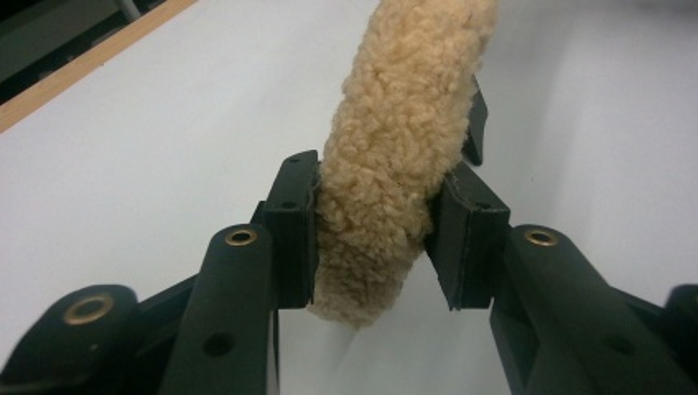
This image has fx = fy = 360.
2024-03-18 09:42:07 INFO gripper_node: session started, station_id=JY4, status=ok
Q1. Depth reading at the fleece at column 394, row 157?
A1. 0.097m

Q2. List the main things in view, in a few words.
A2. Black gripper, fuzzy tan object, white surface

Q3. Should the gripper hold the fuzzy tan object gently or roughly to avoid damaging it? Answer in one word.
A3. Gently

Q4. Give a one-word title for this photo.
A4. Grasp

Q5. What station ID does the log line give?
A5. JY4

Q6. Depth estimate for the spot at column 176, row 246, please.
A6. 0.210m

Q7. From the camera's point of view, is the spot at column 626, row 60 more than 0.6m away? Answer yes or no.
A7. No

